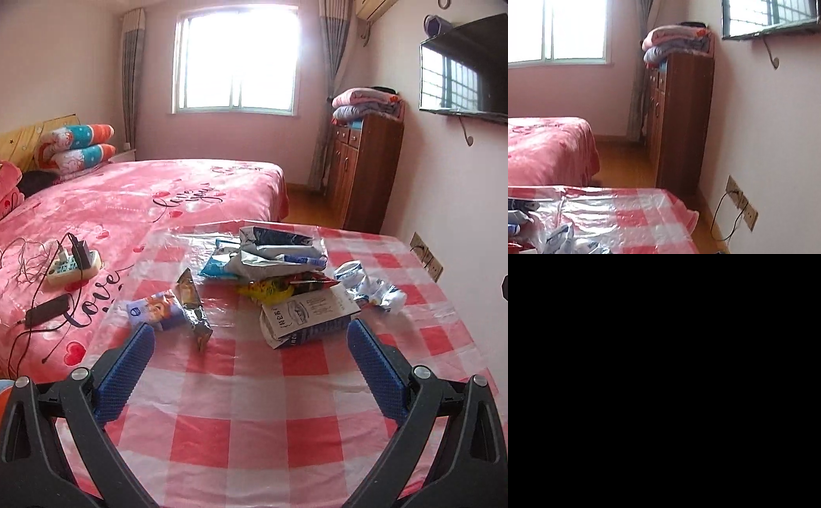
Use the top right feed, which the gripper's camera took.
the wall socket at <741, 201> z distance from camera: 3.6 feet.
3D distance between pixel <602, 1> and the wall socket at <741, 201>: 7.8 feet.
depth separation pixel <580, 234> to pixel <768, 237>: 1.5 feet.
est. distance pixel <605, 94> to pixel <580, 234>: 7.8 feet.
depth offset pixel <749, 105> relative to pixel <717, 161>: -1.1 feet.
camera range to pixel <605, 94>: 8.7 feet.
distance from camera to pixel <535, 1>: 7.8 feet.
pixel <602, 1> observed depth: 8.1 feet.
